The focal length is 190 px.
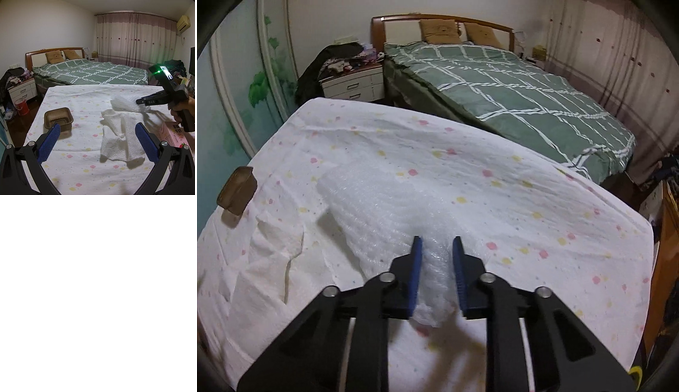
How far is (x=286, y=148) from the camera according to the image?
20.7 centimetres

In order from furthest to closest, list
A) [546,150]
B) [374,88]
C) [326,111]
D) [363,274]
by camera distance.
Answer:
[374,88], [546,150], [326,111], [363,274]

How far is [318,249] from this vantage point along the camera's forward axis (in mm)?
130

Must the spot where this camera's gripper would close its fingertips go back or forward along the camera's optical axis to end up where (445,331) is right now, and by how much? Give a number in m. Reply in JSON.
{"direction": "back", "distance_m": 0.027}

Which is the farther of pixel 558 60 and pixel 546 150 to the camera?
pixel 558 60

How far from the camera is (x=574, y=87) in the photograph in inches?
69.08

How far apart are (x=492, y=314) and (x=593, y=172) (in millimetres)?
676

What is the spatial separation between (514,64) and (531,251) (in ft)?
6.84

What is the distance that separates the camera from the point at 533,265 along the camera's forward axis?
5.16 inches

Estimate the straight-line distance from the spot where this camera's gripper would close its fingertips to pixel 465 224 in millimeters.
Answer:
35

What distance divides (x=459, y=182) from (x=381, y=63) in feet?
6.14

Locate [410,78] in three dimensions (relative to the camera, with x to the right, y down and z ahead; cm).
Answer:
(-17.0, -77.1, 101.8)

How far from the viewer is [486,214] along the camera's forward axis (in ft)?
0.52

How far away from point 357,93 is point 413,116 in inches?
67.17

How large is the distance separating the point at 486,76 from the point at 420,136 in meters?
1.15

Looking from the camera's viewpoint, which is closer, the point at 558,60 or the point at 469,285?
the point at 469,285

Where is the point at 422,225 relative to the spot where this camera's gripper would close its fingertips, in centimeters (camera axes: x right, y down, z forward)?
(-1.1, -1.6, 0.3)

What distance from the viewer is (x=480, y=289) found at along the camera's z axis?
0.239 ft

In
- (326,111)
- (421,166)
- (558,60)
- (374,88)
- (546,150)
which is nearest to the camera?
(421,166)

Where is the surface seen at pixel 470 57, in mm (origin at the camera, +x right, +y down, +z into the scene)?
(325, -1327, 1374)

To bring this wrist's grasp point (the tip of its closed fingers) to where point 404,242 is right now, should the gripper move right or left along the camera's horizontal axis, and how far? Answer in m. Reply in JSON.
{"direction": "left", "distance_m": 0.023}

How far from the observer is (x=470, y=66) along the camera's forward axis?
112.9 centimetres

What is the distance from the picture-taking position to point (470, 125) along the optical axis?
0.67 metres

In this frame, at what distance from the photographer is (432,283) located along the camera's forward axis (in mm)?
111

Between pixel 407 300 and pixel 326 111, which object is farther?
pixel 326 111

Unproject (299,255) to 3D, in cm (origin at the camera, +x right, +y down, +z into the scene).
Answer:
(-12.1, 5.1, 12.4)

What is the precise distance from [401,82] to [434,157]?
125.3 cm
